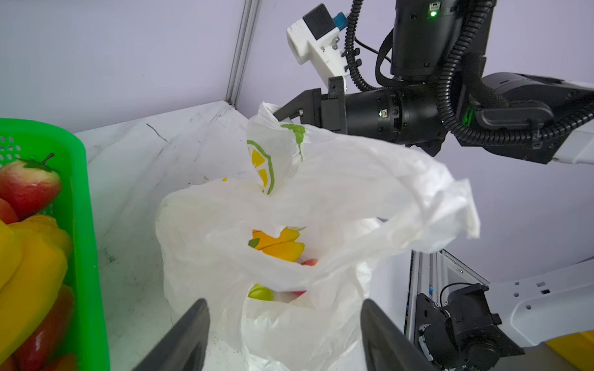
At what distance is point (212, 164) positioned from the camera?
50.7 centimetres

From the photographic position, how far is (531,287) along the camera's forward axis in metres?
0.303

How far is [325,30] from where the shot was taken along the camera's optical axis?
0.722ft

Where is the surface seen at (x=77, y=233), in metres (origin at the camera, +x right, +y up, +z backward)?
(-0.230, -0.047, -0.221)

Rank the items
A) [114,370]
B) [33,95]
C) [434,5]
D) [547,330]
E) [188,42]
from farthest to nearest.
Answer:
[188,42]
[33,95]
[547,330]
[114,370]
[434,5]

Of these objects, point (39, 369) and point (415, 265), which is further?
point (415, 265)

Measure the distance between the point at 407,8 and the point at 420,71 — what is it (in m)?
0.047

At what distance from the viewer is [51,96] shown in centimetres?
36.7

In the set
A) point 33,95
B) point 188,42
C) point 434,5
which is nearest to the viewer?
point 434,5

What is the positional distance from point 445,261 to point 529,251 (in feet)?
0.582

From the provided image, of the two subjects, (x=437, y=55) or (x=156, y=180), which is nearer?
(x=437, y=55)

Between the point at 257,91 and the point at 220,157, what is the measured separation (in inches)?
11.86

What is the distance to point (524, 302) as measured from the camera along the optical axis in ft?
0.979

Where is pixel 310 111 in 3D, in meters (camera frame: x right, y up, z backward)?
(0.013, 0.066, -0.215)

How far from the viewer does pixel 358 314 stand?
16.6cm

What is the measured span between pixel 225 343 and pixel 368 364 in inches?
10.87

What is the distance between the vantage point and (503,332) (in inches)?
12.44

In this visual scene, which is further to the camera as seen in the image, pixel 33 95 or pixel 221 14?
pixel 221 14

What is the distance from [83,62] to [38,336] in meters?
0.414

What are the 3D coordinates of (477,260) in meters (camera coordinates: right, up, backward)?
(0.495, -0.193, -0.634)

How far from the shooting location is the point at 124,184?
15.10 inches

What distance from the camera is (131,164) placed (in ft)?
1.367

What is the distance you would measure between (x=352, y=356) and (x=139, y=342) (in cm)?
30.3
